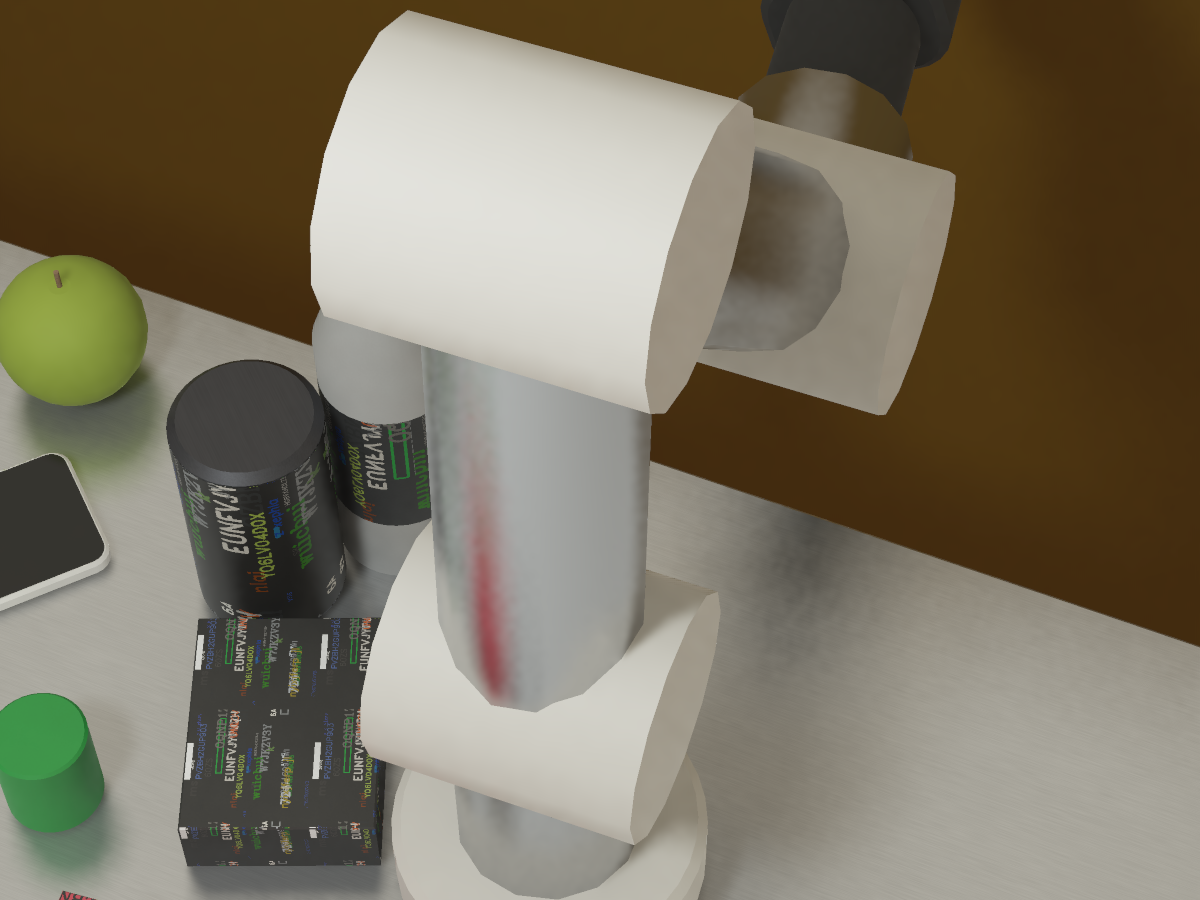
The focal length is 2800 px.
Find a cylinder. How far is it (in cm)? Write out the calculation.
Location: (48, 763)
Endpoints: (26, 695), (67, 829)
Size in pixels = sqrt((67 - 26)^2 + (829 - 695)^2) = 140 px
Physical size: about 6.1 cm
Depth = focal length * physical size / size in pixels = 2800 * 6.1 / 140 = 122.0 cm
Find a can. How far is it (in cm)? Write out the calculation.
Location: (258, 491)
Endpoints: (181, 503), (333, 481)
Size in pixels = sqrt((333 - 181)^2 + (503 - 481)^2) = 154 px
Physical size: about 6.4 cm
Depth = focal length * physical size / size in pixels = 2800 * 6.4 / 154 = 116.4 cm
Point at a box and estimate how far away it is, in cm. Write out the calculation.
Location: (280, 746)
Endpoints: (282, 618), (282, 865)
Size in pixels = 865 - 618 = 247 px
Physical size: about 10.8 cm
Depth = focal length * physical size / size in pixels = 2800 * 10.8 / 247 = 122.4 cm
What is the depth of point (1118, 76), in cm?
144.5
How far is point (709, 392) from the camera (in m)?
1.805
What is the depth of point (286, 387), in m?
1.174
